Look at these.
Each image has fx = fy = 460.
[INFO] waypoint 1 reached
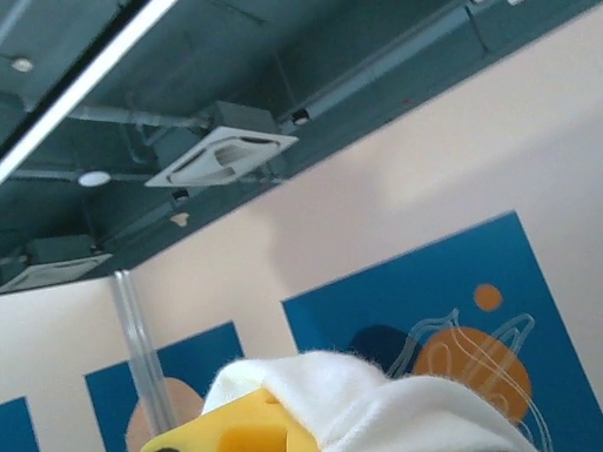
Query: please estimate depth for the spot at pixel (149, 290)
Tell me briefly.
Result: Approximately 3.3 ft.
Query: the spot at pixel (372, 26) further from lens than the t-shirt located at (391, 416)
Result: yes
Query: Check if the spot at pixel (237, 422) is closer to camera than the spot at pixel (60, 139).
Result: yes
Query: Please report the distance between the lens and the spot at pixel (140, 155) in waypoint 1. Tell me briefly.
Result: Its depth is about 12.0 ft.
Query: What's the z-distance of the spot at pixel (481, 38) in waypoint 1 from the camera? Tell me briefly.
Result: 11.4 ft, roughly.
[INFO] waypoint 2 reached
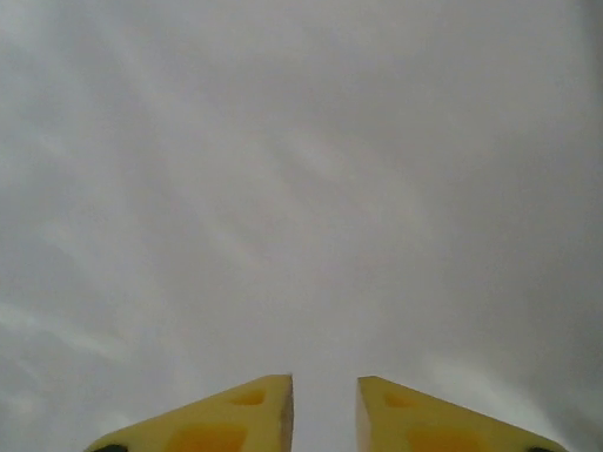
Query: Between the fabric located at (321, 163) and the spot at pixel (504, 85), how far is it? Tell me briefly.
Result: That's roughly 0.2 ft.
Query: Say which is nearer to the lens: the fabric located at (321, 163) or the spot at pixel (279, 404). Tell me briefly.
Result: The spot at pixel (279, 404), by the look of it.
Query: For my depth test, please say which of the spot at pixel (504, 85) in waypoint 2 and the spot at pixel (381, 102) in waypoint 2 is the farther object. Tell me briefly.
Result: The spot at pixel (381, 102) in waypoint 2 is more distant.
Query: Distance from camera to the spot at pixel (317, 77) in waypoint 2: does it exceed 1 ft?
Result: no
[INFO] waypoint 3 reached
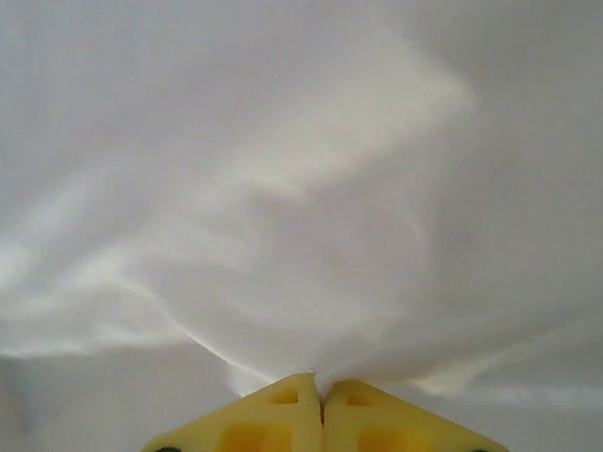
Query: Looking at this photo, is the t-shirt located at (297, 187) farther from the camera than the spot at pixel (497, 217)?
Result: yes
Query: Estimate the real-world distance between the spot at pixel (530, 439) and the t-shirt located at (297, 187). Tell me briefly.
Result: 0.3 ft
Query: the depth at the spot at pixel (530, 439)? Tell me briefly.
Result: Roughly 0.4 ft from the viewpoint.
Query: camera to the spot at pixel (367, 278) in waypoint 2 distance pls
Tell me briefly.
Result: Somewhere near 0.6 ft.
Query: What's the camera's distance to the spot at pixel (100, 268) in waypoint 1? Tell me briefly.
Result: 17.2 ft or so.
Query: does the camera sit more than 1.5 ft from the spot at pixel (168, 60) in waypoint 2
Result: no
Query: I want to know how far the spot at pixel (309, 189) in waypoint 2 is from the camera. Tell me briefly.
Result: Around 0.6 ft.
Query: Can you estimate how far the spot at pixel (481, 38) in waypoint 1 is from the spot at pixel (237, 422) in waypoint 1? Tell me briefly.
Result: Just about 12.9 ft.
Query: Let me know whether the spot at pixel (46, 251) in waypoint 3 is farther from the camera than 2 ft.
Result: no
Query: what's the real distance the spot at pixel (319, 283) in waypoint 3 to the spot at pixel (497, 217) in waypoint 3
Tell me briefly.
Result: It comes to 0.2 ft.
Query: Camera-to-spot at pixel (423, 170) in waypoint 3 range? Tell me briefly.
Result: I'd say 0.4 ft.
